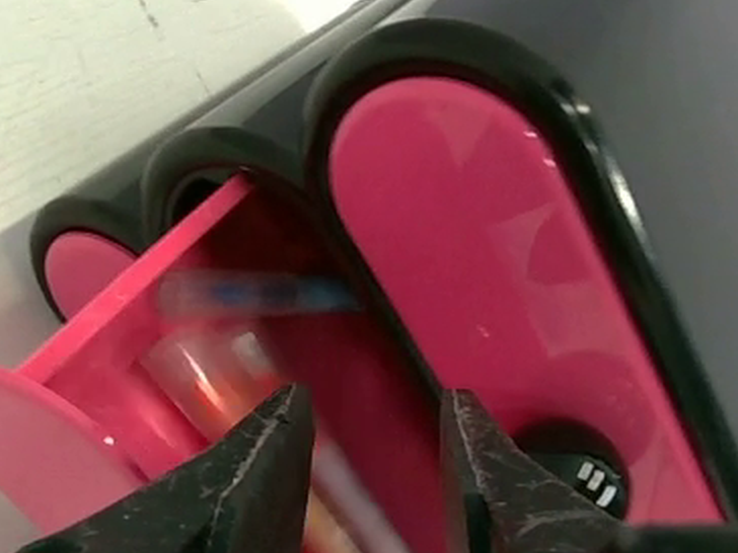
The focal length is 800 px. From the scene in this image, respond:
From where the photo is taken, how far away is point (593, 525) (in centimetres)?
8.0

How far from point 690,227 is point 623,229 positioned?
1.18 inches

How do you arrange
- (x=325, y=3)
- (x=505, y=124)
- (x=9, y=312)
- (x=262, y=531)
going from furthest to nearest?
1. (x=325, y=3)
2. (x=9, y=312)
3. (x=505, y=124)
4. (x=262, y=531)

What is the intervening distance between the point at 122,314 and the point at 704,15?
16.2 cm

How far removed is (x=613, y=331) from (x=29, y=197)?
0.187m

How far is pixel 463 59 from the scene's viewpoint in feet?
0.454

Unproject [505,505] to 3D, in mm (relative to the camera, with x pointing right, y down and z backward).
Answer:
(15, 25, -86)

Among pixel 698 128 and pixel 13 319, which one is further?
pixel 13 319

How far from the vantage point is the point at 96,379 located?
0.173m

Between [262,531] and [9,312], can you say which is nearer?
[262,531]

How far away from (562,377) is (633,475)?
28 mm

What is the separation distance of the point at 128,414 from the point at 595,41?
4.98 inches

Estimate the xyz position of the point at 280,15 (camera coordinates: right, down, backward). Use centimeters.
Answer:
(-3.9, -11.6, -36.3)

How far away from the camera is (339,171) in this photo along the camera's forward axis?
0.163 metres

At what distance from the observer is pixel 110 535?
0.078 meters

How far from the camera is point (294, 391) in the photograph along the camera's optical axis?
14.1 centimetres

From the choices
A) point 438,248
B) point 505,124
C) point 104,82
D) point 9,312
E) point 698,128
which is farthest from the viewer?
point 104,82

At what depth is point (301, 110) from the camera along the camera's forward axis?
182 millimetres

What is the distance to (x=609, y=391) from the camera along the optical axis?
16.1 cm

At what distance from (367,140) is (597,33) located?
0.049 meters

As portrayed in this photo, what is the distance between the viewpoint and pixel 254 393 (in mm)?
201

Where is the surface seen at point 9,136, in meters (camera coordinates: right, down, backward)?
(-0.112, -0.043, -0.253)

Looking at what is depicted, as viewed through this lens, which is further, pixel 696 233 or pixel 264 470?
pixel 696 233
